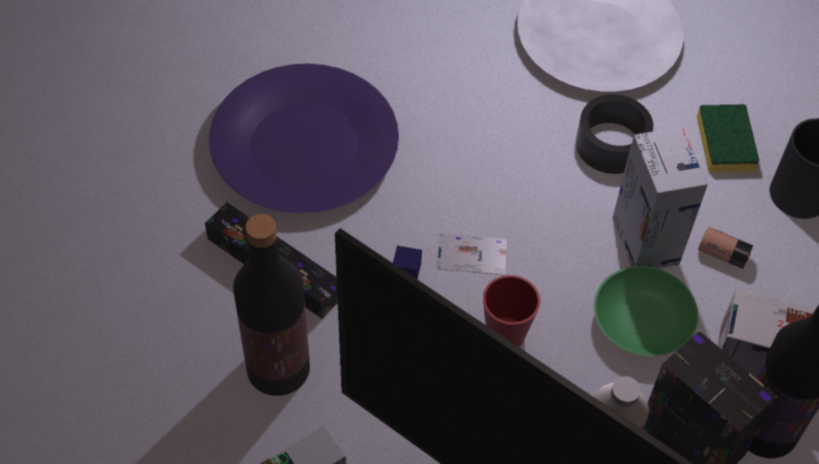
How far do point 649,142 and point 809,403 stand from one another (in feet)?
1.172

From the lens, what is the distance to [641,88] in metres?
1.851

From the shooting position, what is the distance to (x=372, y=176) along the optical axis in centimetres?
173.3

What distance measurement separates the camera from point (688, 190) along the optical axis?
1546mm

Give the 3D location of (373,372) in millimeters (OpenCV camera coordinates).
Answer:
(-37, 145, 1372)

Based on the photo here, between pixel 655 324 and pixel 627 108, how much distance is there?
315 millimetres

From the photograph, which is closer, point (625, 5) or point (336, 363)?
point (336, 363)

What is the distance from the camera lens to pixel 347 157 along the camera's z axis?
1768mm

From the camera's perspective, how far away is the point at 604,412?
1.114m

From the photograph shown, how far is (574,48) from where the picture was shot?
1.884 metres

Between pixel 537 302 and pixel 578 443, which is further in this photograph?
pixel 537 302

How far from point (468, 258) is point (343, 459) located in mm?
329

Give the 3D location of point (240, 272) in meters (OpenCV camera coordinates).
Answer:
(-0.180, 0.043, 1.422)

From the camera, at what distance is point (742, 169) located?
1.767 meters

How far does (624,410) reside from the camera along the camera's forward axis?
142.9cm

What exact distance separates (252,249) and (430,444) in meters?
0.278

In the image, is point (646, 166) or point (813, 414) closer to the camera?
point (813, 414)
